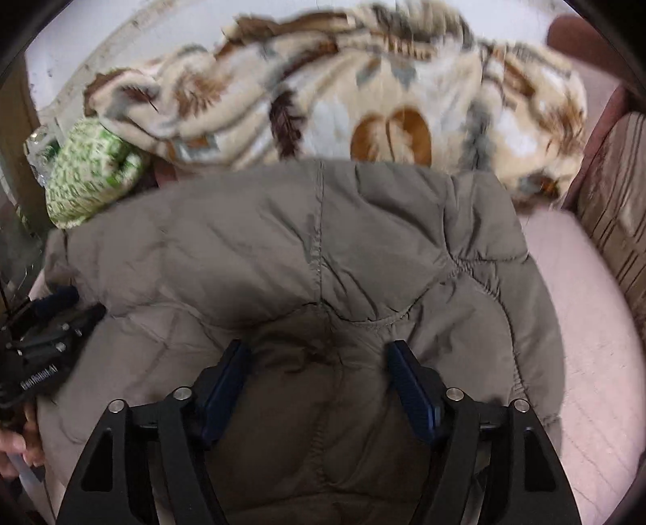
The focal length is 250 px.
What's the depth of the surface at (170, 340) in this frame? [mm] 118 millimetres.
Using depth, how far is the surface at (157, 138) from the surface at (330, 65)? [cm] 29.2 centimetres.
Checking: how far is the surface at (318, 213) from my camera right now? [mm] 132 millimetres.
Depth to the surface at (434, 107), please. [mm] 238 millimetres.
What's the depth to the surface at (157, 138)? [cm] 29.3 centimetres.
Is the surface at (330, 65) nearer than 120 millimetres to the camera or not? Nope.
